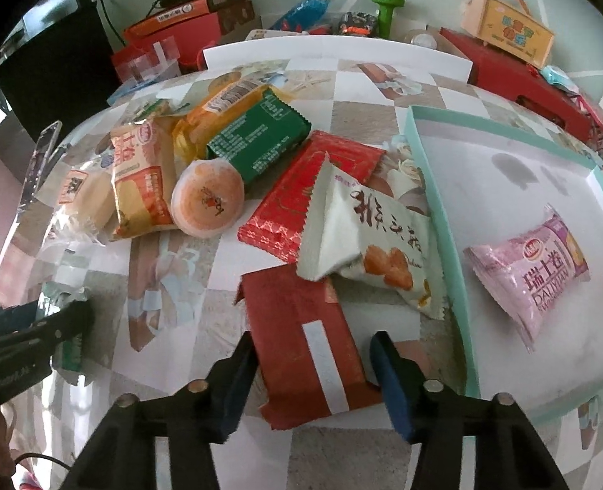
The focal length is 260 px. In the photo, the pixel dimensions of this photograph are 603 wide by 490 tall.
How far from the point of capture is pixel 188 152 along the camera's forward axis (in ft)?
0.563

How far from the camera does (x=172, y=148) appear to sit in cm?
16.1

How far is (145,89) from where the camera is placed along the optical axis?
11.72 inches

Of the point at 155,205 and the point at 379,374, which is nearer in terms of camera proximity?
the point at 379,374

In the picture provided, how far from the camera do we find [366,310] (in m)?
0.128

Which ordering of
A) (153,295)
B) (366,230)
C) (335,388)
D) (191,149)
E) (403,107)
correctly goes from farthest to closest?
1. (403,107)
2. (191,149)
3. (153,295)
4. (366,230)
5. (335,388)

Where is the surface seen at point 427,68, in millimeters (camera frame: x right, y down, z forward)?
(176, -263, 274)

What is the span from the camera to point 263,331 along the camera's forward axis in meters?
0.107

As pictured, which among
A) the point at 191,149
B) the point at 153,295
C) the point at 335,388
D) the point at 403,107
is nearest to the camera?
the point at 335,388

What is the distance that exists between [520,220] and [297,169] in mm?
174

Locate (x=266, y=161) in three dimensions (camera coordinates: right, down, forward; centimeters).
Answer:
(-2.3, -5.5, 16.3)

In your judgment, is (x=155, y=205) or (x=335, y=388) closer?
(x=335, y=388)

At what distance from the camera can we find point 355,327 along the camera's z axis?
124 millimetres

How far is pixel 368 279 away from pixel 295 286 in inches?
1.35

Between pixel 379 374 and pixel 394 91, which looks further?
pixel 394 91

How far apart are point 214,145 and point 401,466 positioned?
21.3cm

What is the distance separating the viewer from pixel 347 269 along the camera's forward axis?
0.118 m

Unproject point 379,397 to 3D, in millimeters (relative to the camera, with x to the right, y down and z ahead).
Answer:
(34, 67, 95)

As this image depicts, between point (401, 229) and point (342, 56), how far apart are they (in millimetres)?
304

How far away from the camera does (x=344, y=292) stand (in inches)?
5.27

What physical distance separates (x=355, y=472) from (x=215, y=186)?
17.4 centimetres

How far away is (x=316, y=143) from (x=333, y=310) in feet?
0.428

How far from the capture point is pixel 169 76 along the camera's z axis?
1.267ft
